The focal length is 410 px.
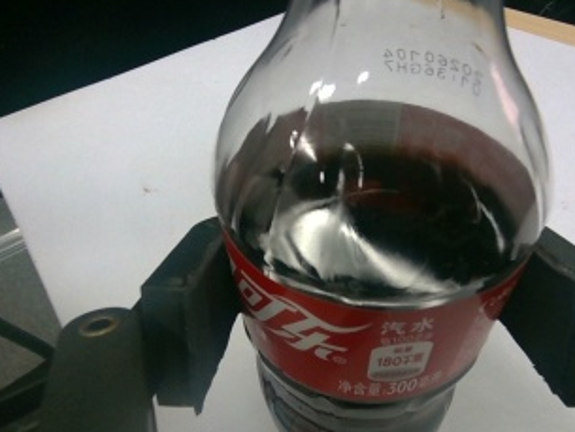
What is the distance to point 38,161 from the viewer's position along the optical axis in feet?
1.166

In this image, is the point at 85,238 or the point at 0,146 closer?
the point at 85,238

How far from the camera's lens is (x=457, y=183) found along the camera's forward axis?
2.45 inches

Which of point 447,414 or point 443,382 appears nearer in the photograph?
point 443,382

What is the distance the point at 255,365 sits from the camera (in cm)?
20.5

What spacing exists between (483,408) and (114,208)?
0.263 metres

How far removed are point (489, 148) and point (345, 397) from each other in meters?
0.051

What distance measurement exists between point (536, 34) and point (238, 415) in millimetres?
483

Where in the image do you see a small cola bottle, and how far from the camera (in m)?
[381,225], 0.062 m

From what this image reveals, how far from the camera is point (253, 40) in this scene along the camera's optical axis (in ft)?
1.532

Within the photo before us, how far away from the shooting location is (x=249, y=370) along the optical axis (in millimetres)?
204

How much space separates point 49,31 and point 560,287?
918mm

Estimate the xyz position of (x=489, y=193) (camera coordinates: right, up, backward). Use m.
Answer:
(0.032, 0.004, -0.063)

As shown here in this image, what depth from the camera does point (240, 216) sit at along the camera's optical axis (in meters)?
0.070

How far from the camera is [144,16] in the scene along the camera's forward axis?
784 mm

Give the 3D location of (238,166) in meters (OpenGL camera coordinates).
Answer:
(-0.008, 0.008, -0.070)

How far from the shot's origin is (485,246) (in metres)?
0.062

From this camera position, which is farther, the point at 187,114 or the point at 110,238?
the point at 187,114
